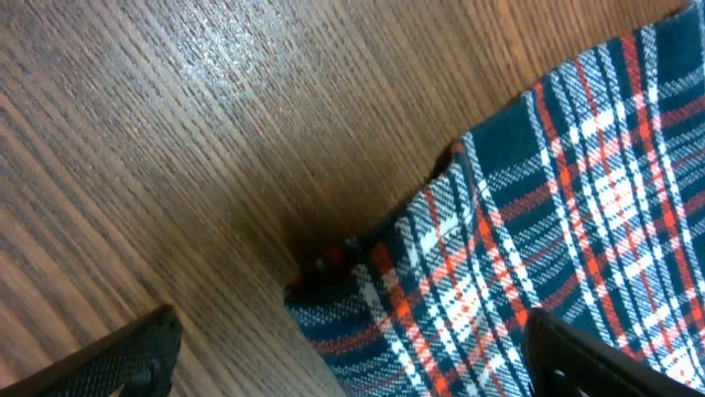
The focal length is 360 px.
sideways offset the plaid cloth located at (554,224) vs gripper 7.2 cm right
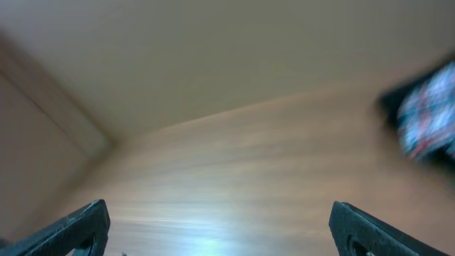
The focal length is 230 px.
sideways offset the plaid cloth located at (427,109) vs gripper 24.7 cm right
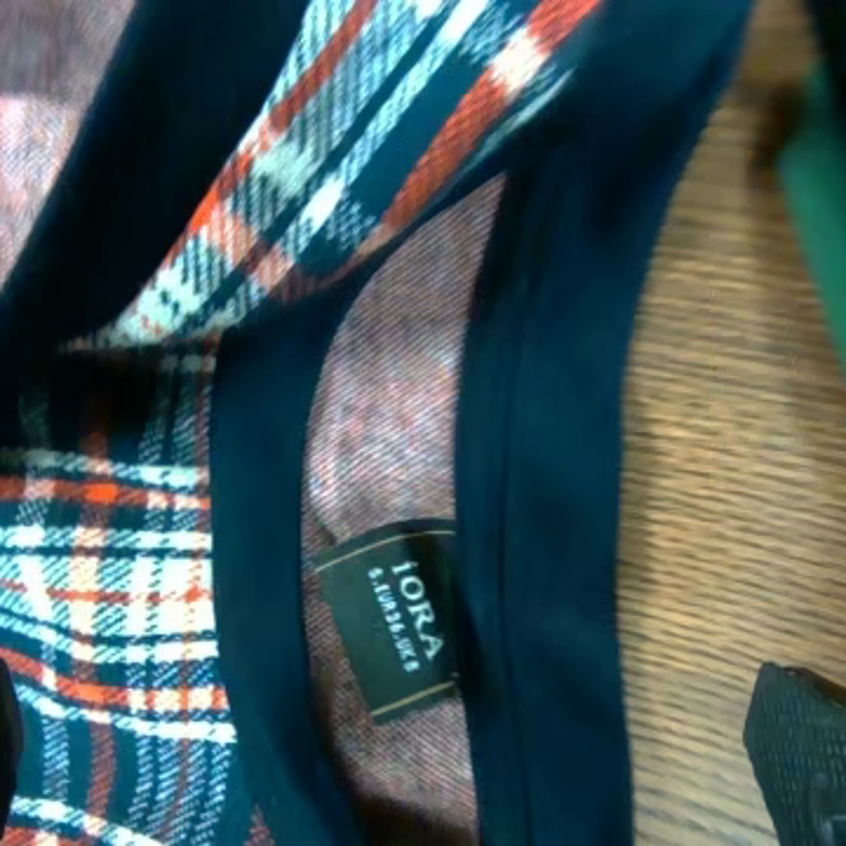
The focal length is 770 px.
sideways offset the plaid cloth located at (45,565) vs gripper 6.5 cm left
